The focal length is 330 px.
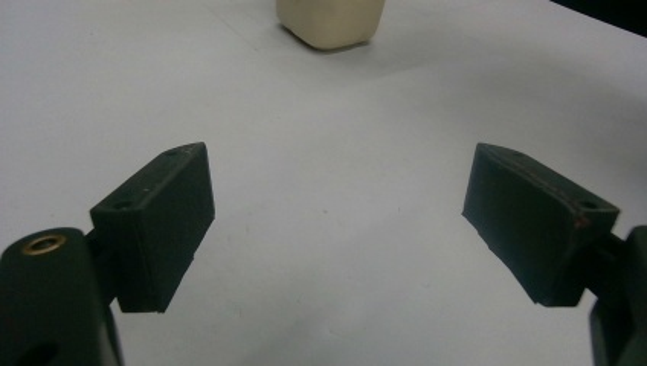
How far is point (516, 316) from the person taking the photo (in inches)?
6.11

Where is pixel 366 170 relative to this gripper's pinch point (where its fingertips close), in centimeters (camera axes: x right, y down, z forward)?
(2.2, -0.4, 9.9)

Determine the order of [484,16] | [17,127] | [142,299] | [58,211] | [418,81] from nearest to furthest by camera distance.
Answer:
[142,299] < [58,211] < [17,127] < [418,81] < [484,16]

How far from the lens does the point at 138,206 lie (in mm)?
68

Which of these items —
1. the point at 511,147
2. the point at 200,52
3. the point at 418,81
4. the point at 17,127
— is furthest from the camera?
the point at 418,81

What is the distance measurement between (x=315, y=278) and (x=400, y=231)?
5.5 cm

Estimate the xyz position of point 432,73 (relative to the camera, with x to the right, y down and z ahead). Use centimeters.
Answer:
(10.1, -10.2, 30.7)

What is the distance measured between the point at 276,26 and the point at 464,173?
23.0 centimetres

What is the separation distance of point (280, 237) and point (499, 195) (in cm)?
10.6

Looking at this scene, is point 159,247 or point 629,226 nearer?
point 159,247

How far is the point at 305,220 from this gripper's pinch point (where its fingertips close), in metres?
0.072

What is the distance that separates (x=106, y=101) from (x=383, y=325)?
0.216 metres

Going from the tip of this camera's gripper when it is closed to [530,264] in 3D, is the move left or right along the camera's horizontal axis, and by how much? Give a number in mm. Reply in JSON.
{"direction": "right", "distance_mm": 44}

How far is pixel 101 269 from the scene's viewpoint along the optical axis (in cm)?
6.6

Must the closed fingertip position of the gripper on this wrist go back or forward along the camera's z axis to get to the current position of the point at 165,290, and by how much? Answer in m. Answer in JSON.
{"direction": "back", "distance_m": 0.032}

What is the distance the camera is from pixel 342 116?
241mm

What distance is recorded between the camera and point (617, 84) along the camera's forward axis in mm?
355

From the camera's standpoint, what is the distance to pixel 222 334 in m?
0.131

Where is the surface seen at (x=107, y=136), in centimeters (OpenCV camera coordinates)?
(-12.8, -2.8, 19.4)

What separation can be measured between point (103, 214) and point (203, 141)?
0.472 feet

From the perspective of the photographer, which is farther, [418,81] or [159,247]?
[418,81]

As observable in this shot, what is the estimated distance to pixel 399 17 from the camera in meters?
0.392

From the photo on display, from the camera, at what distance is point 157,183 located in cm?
7.6

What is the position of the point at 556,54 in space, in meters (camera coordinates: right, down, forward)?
(0.275, -0.153, 0.389)

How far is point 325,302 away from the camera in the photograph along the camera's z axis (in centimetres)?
14.6

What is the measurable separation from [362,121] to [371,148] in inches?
1.17

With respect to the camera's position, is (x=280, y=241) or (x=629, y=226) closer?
(x=280, y=241)
